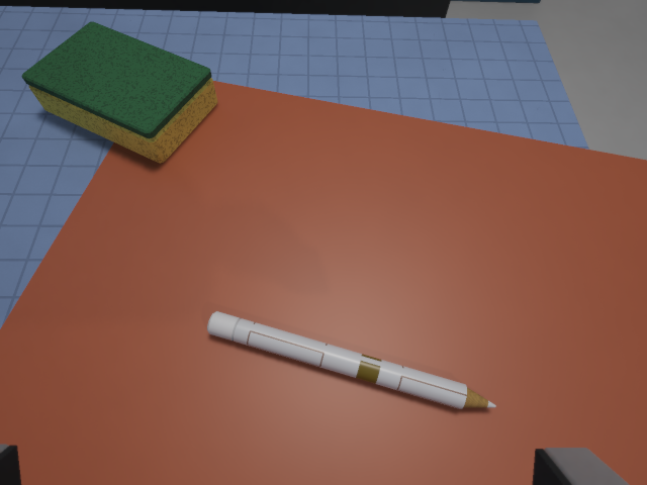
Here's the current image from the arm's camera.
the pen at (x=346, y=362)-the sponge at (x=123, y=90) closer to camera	The pen
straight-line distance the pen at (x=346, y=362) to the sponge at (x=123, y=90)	19.1 cm
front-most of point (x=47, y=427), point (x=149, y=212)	Point (x=47, y=427)
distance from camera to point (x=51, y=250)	22.2 cm
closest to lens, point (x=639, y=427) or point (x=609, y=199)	Point (x=639, y=427)
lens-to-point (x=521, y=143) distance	26.9 cm
